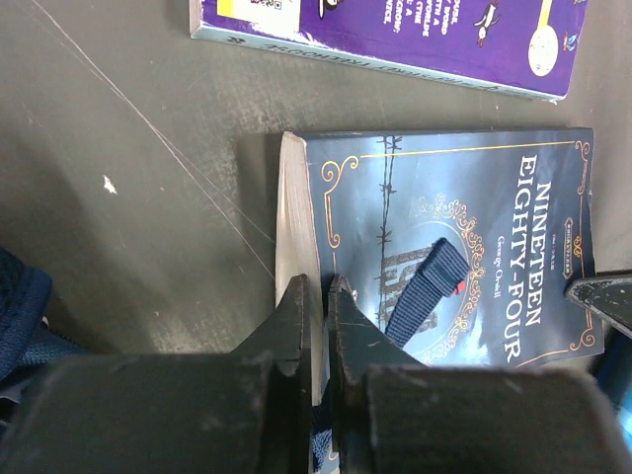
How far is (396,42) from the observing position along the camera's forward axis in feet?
0.501

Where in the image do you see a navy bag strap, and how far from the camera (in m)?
(425, 290), 0.181 m

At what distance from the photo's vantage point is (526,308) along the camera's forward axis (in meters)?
0.224

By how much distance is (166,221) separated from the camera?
14.5 centimetres

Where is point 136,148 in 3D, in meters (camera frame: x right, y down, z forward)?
(-0.065, -0.031, 0.134)

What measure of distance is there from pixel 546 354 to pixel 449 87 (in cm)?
17.2

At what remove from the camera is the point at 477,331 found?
0.680 ft

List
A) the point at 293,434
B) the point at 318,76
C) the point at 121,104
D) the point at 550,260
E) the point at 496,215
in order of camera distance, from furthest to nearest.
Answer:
the point at 550,260 → the point at 496,215 → the point at 318,76 → the point at 121,104 → the point at 293,434

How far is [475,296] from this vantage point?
0.202 m

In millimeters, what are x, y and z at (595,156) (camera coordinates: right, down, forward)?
(196, -58, 272)

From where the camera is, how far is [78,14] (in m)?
0.118

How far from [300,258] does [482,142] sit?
0.346ft

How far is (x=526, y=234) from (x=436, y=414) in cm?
21.0

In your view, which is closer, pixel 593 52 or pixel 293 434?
pixel 293 434

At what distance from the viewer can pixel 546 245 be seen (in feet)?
0.730

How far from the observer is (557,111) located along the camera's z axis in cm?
23.9

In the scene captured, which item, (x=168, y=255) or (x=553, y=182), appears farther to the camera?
(x=553, y=182)

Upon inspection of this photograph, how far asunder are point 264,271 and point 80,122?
87 mm
